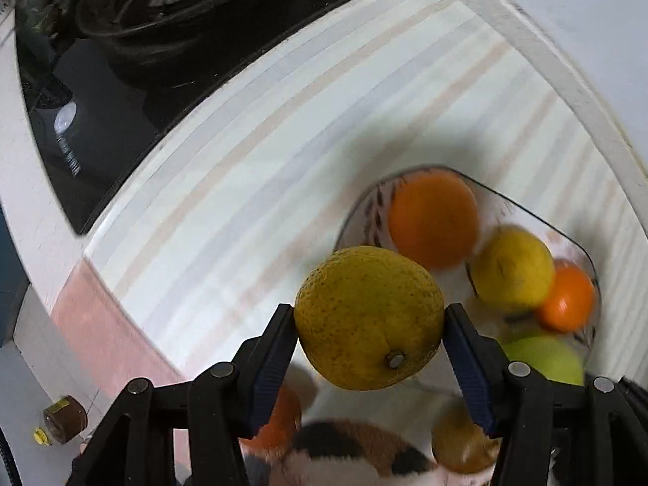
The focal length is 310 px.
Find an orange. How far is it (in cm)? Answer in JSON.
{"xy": [433, 217], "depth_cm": 17.9}
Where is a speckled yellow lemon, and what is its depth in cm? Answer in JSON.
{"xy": [367, 309], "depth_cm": 9.4}
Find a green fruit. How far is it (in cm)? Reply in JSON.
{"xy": [546, 354], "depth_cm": 12.5}
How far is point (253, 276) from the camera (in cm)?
21.0
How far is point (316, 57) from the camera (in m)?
0.237
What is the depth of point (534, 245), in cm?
19.1
